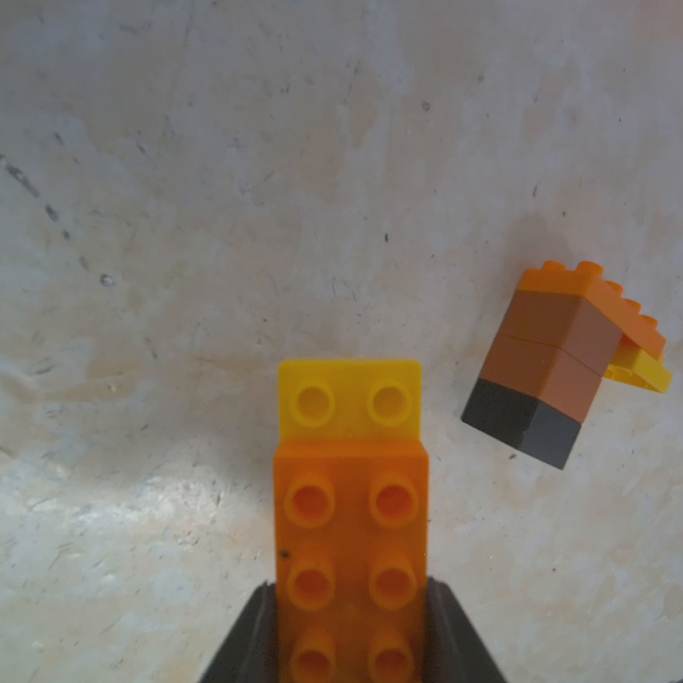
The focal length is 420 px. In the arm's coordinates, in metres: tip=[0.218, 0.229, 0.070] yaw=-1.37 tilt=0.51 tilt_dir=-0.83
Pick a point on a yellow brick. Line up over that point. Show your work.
Yellow brick: pixel (350, 398)
Where the gripper would land: (357, 592)
Gap right in the picture ~ -0.003 m
Gap up in the picture ~ 0.045 m
Picture right, in the arm's axes = (cos(yaw), sin(yaw)) = (cos(-1.37), sin(-1.37)) = (0.199, -0.980)
Picture up, in the arm's axes = (-sin(yaw), cos(yaw)) = (0.980, 0.199)
Move = gap right * picture right + gap up * picture up = -0.003 * (0.199, -0.980) + 0.045 * (0.980, 0.199) = (0.044, 0.012) m
New position = tip + move = (0.218, 0.229) + (0.044, 0.012) = (0.262, 0.241) m
Length of the move = sqrt(0.044**2 + 0.012**2) = 0.046 m
Already lined up (within 0.02 m)? 0.046 >= 0.02, so no
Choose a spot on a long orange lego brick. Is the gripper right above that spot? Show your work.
Long orange lego brick: pixel (350, 541)
Where the gripper would land: (357, 592)
Gap right in the picture ~ -0.006 m
Gap up in the picture ~ 0.021 m
Picture right, in the arm's axes = (cos(yaw), sin(yaw)) = (cos(-1.37), sin(-1.37)) = (0.199, -0.980)
Picture up, in the arm's axes = (-sin(yaw), cos(yaw)) = (0.980, 0.199)
Move = gap right * picture right + gap up * picture up = -0.006 * (0.199, -0.980) + 0.021 * (0.980, 0.199) = (0.019, 0.010) m
New position = tip + move = (0.218, 0.229) + (0.019, 0.010) = (0.237, 0.239) m
Length of the move = sqrt(0.019**2 + 0.010**2) = 0.021 m
Lined up (within 0.02 m)? 0.021 >= 0.02, so no
